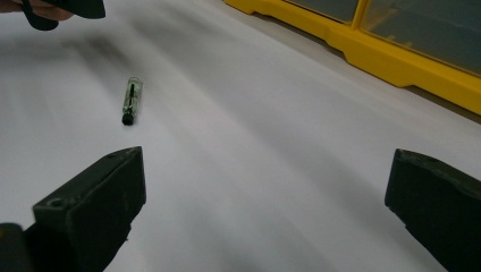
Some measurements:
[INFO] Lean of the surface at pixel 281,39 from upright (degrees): 90
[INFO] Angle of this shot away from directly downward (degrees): 40
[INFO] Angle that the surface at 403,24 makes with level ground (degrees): 89
